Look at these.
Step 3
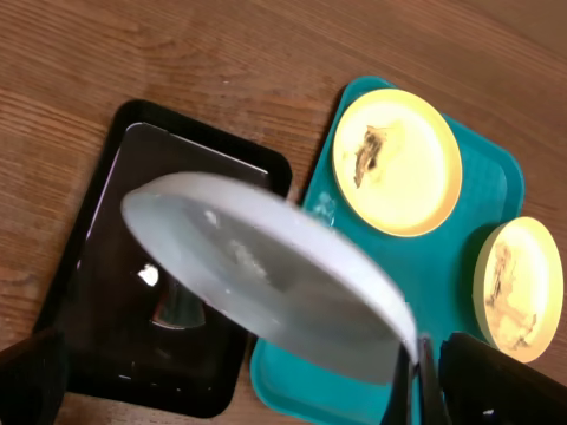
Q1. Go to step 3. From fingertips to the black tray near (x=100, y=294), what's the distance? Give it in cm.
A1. The gap is 31.5 cm.

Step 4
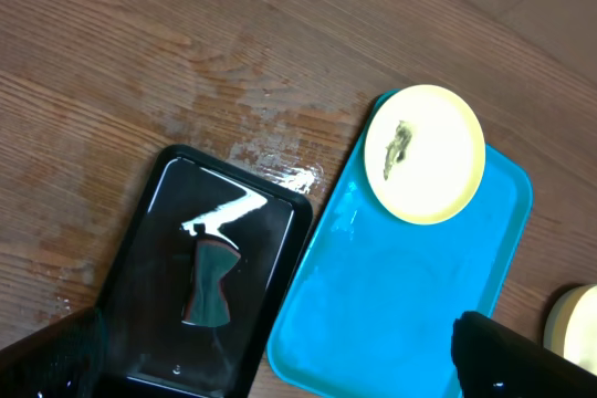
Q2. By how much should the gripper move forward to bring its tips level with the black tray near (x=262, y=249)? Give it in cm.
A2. I'd say 29.7 cm.

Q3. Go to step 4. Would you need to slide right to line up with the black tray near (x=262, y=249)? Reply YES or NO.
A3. NO

